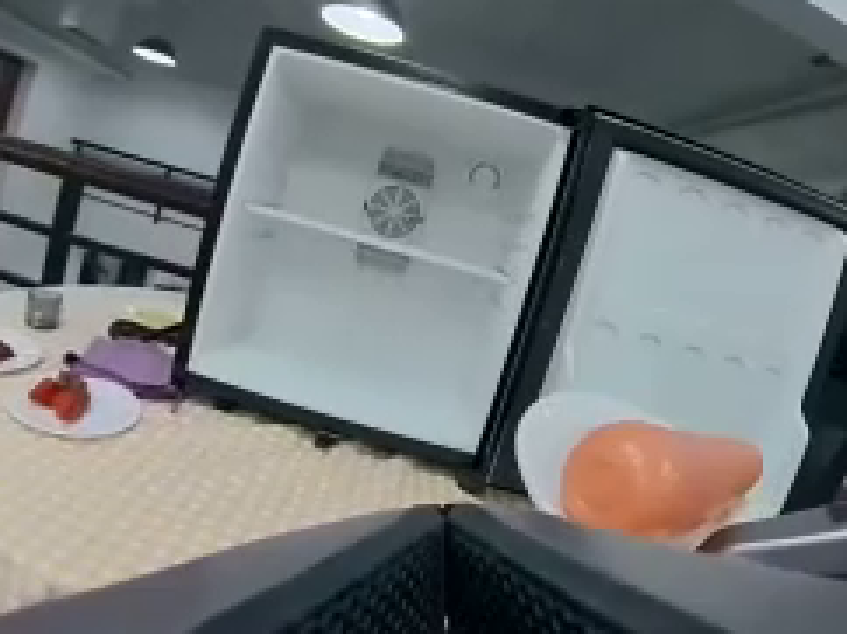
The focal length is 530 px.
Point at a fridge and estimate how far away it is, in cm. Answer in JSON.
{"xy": [435, 222], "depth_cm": 77.9}
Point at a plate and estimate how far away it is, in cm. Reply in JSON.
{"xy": [117, 408], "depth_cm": 50.2}
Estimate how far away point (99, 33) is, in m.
4.442
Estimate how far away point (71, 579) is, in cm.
27.4
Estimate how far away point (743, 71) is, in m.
3.523
